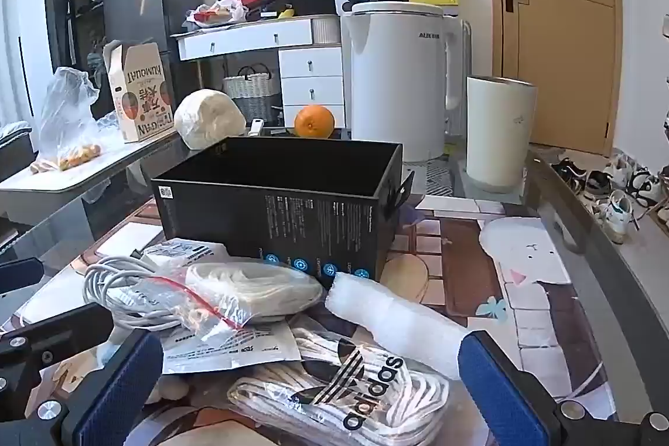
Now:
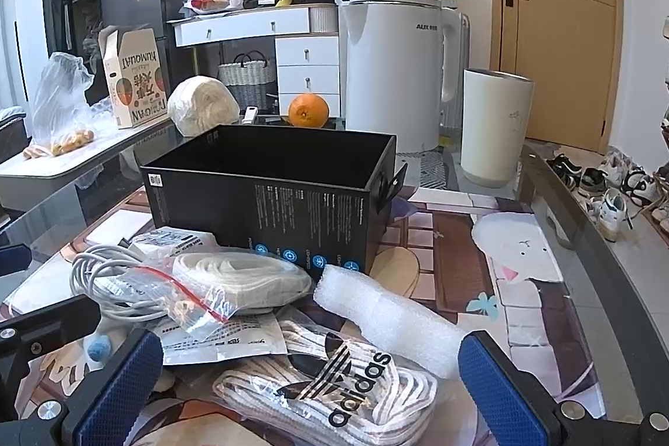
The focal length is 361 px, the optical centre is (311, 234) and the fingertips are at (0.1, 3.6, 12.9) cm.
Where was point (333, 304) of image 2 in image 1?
[345, 310]
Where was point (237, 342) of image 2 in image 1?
[251, 350]
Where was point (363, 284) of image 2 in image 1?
[374, 290]
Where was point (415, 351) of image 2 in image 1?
[426, 355]
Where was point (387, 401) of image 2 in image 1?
[400, 404]
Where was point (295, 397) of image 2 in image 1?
[309, 402]
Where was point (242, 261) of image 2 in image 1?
[254, 270]
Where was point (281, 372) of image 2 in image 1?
[295, 378]
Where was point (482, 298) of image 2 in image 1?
[491, 302]
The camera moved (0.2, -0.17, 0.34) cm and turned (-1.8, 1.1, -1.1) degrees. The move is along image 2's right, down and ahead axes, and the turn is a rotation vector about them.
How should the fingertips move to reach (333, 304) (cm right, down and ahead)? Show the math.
Same point in image 1: (345, 310)
Lens distortion: small
Corrected for the turn = (345, 310) rotated by (1.8, -1.1, 1.1) degrees = (336, 299)
Disparity in y = 299 - 304 = -5 px, too small to triangulate
Estimated depth: about 19.3 cm
Right of the camera = (x - centre x) * depth / focal length = (333 - 311) * 19.3 / 361 = 1.2 cm
Down from the camera = (y - centre y) * depth / focal length = (304 - 234) * 19.3 / 361 = 3.7 cm
From the fingertips = (right, down, depth) - fingertips = (1.2, 3.7, 19.3) - (0.1, 3.6, 12.9) = (1.1, 0.1, 6.4) cm
Between the fingers? no
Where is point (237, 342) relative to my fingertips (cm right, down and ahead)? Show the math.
Same point in image 1: (251, 350)
Lens distortion: small
Corrected for the turn = (251, 350) rotated by (1.8, -1.1, 1.1) degrees = (242, 337)
Disparity in x = 242 - 237 = 5 px, too small to triangulate
Estimated depth: about 16.9 cm
Right of the camera: about -3.6 cm
Down from the camera: about 5.3 cm
From the fingertips = (right, down, depth) - fingertips = (-3.6, 5.3, 16.9) - (0.1, 3.6, 12.9) = (-3.7, 1.7, 4.0) cm
Between the fingers? no
